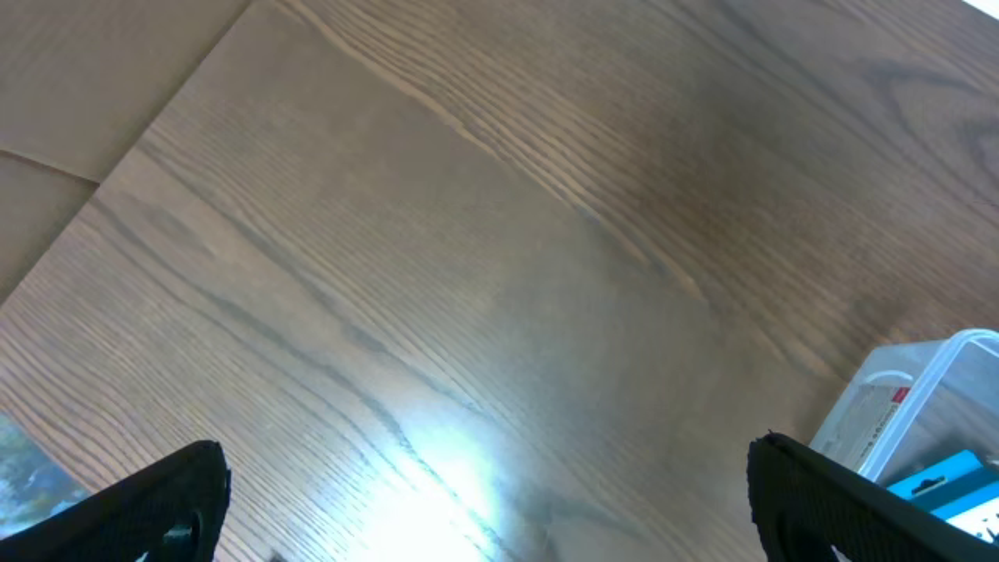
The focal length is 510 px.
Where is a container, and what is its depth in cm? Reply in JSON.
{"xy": [893, 422], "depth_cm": 30.9}
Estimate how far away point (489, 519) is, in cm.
41.2
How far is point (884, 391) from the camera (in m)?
0.35
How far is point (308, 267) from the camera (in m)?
0.45
